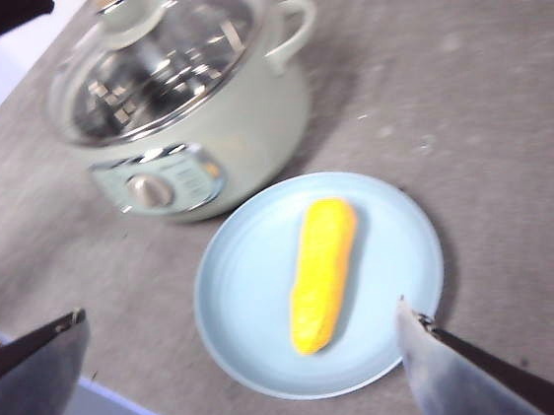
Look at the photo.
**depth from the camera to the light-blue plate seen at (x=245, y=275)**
400 millimeters

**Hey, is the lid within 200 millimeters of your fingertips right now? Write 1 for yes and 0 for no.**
0

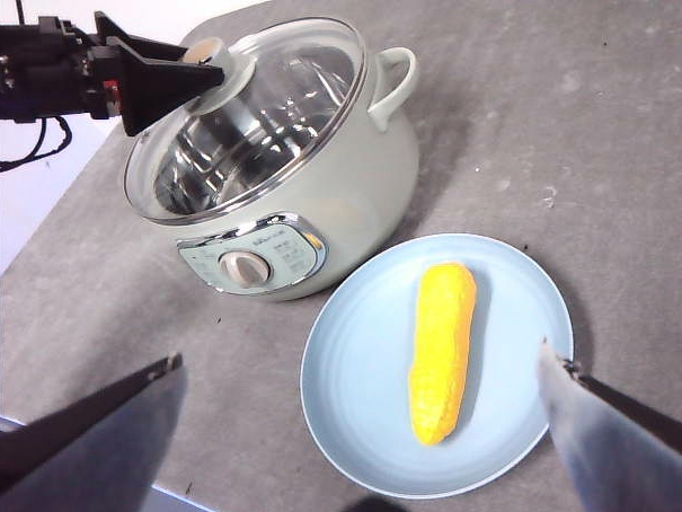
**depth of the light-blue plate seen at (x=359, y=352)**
405 millimeters

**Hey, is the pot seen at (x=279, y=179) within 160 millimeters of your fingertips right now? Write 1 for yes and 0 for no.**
0

